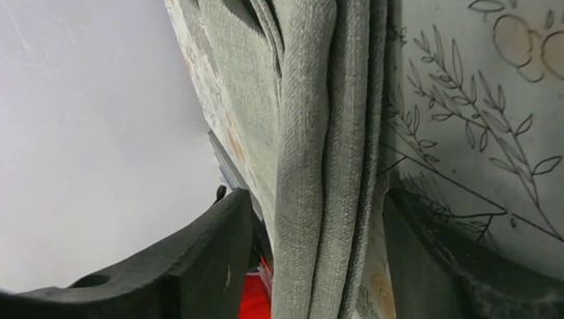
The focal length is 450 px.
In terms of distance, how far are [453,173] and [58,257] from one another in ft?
2.81

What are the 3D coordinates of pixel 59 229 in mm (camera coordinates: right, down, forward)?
(-383, 120, 813)

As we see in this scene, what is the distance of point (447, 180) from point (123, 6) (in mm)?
714

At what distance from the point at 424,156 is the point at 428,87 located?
23 mm

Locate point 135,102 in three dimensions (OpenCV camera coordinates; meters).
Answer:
(-0.246, -0.098, 0.778)

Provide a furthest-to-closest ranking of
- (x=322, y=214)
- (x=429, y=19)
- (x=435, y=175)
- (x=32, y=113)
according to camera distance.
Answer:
(x=32, y=113)
(x=322, y=214)
(x=435, y=175)
(x=429, y=19)

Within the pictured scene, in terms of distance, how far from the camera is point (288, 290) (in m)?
0.16

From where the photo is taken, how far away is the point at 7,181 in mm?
756

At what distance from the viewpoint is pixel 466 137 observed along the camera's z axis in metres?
0.10

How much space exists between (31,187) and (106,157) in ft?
0.40

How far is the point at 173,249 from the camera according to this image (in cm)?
9.5

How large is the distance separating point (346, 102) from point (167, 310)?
74 mm

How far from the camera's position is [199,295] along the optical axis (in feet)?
0.28

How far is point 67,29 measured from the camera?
705 mm

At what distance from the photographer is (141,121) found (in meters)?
0.79

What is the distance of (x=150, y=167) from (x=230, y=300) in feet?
2.46

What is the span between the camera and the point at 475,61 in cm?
8.7

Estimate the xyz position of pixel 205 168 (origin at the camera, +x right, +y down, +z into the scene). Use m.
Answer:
(-0.142, 0.016, 0.868)

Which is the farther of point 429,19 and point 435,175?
point 435,175

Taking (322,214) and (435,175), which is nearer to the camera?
(435,175)

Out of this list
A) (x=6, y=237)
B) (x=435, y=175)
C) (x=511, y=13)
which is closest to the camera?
(x=511, y=13)

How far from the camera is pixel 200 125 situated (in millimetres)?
833

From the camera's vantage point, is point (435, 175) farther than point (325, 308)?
No
